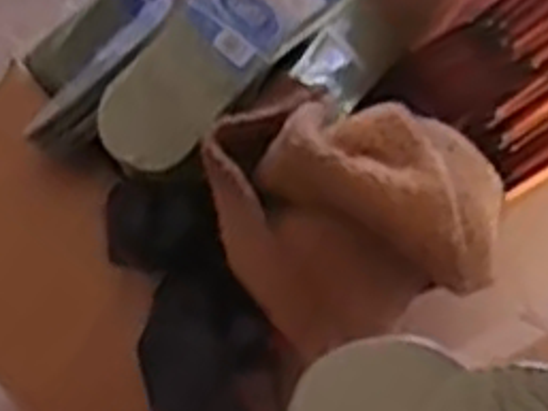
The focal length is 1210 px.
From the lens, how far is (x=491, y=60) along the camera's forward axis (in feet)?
2.44

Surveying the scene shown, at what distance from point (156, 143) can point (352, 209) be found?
144mm

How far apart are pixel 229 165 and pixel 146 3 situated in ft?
0.75

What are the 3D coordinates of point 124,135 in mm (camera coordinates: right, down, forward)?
(-87, -41, 716)

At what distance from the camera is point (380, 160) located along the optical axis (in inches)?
25.96

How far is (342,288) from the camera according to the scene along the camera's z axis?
662mm

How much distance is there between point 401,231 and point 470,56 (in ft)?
0.56

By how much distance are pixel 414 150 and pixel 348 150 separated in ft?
0.12

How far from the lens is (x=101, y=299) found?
838mm

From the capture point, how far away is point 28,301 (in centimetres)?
84.2

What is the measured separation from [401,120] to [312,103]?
0.199 ft

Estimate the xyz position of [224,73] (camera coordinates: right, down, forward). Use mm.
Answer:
(-29, -79, 735)

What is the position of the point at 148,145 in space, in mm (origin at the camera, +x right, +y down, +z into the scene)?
(-74, -35, 720)

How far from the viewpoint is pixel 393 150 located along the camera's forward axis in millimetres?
663

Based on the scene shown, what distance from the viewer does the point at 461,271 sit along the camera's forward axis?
2.132ft

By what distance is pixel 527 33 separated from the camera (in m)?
0.73

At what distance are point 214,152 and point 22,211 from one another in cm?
21.0

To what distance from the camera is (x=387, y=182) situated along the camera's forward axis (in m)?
0.64
